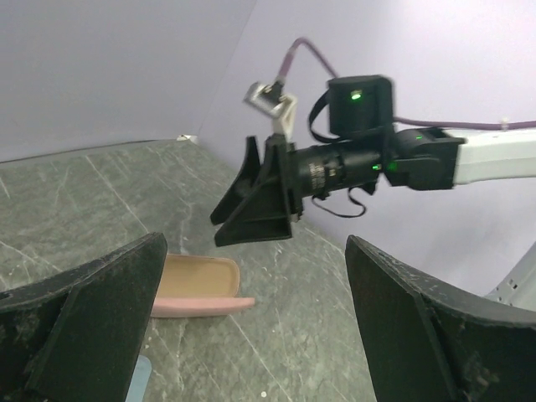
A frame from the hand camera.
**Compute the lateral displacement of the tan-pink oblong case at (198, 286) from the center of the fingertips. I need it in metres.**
Left 0.094 metres

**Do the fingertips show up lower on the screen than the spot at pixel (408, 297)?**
No

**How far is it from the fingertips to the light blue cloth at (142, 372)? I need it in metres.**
0.275 metres

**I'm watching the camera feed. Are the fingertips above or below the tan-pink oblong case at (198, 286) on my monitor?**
Above

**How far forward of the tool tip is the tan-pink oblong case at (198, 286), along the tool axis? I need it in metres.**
0.111 metres

